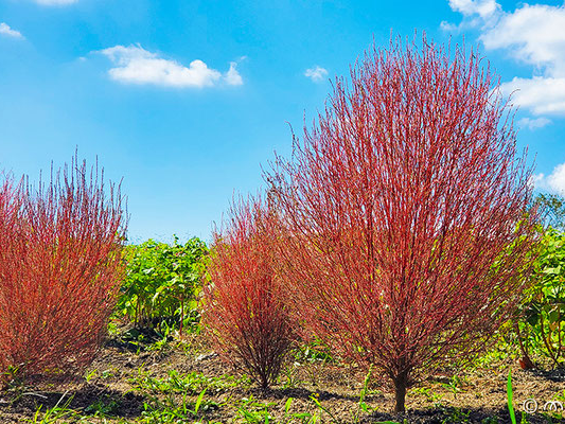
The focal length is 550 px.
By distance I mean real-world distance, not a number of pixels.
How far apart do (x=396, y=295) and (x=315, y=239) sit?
2.73 feet

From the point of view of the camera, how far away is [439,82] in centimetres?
439

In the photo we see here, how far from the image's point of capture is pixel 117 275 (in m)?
6.42

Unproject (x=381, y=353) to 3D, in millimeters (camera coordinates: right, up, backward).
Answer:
(784, -1124, -4318)

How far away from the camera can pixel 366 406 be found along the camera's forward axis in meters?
4.78

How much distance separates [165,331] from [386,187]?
5.86m

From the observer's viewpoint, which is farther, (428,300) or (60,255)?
(60,255)

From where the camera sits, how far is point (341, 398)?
5.64 m

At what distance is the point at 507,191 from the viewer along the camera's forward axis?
171 inches

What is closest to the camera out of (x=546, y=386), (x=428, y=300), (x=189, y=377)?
(x=428, y=300)

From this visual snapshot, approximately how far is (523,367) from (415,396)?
155 centimetres

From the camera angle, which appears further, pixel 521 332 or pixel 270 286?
pixel 521 332

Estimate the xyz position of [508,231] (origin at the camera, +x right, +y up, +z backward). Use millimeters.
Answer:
(1840, -160, -4406)

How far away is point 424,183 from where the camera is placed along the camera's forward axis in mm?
4185

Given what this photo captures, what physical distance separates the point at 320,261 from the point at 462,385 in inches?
106

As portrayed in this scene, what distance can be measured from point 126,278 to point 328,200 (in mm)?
5481

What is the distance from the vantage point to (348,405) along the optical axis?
17.1 ft

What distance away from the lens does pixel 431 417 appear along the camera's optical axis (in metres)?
4.51

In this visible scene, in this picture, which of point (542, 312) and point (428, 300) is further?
point (542, 312)

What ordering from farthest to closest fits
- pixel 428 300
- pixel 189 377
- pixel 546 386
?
pixel 189 377 → pixel 546 386 → pixel 428 300

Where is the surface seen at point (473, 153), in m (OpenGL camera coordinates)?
(1.52, 0.47, -4.31)

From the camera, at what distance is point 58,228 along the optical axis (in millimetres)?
5951

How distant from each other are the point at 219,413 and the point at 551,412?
3.00 metres
